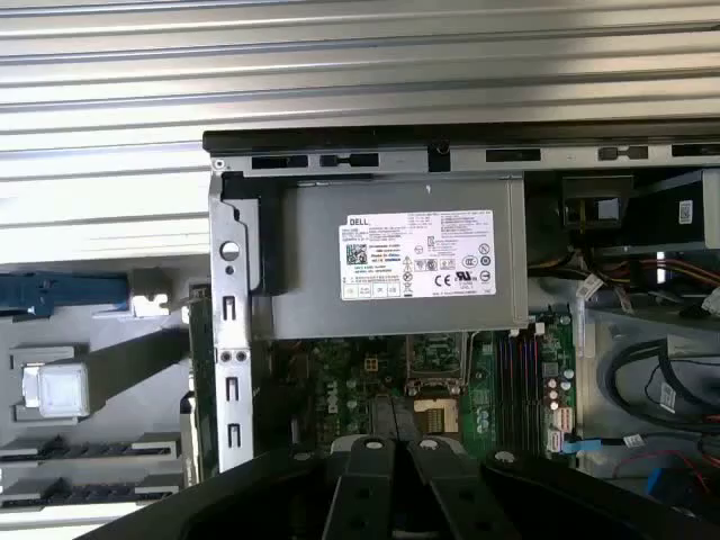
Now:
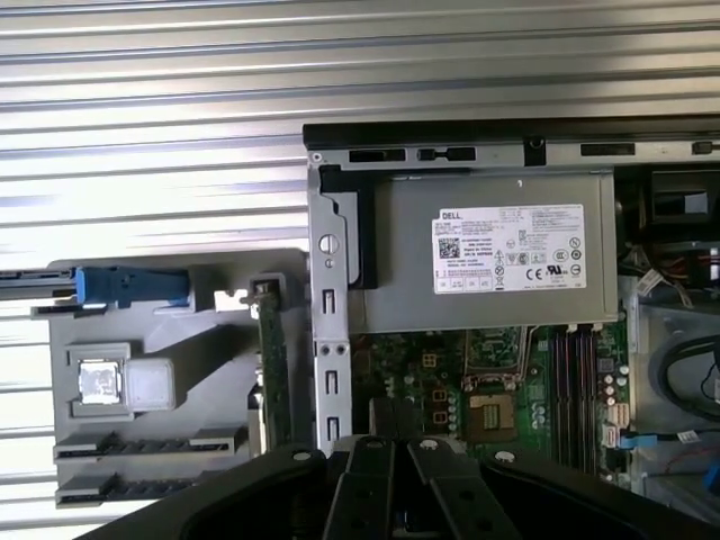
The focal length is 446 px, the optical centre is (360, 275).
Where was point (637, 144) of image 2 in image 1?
[543, 150]
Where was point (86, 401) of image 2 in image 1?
[29, 405]
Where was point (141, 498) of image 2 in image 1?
[84, 503]
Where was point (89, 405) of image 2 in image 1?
[31, 409]
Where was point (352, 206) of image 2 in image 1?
[253, 213]
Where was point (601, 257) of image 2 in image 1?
[511, 263]
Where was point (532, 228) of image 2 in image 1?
[441, 234]
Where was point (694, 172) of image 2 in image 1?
[604, 178]
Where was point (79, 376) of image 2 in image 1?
[22, 380]
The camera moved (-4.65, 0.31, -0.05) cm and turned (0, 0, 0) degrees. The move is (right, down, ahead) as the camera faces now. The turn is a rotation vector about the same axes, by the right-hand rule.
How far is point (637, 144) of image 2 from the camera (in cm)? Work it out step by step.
Match in image 1: (543, 150)
Lens distortion: small
Without the rotation = (543, 150) rotated by (0, 0, 0) degrees = (543, 150)
Shift in x = 543 - 637 = -94 px
Pixels from centre = 543 - 360 = 183 px
Depth = (focal length * move right - pixels from centre * move ahead) / shift = (446 * (-4.65) - 183 * (-0.05)) / (-94) = (-2073.9 - (-9.15)) / (-94) = -2064.75 / (-94) = 22.0 cm
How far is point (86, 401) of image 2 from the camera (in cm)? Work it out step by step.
Match in image 1: (29, 405)
Lens distortion: small
Without the rotation = (29, 405) rotated by (0, 0, 0) degrees = (29, 405)
Shift in x = 29 - 86 = -57 px
Pixels from centre = 29 - 360 = -331 px
Depth = (focal length * move right - pixels from centre * move ahead) / shift = (446 * (-4.65) - (-331) * (-0.05)) / (-57) = (-2073.9 - 16.55) / (-57) = -2090.45 / (-57) = 36.7 cm
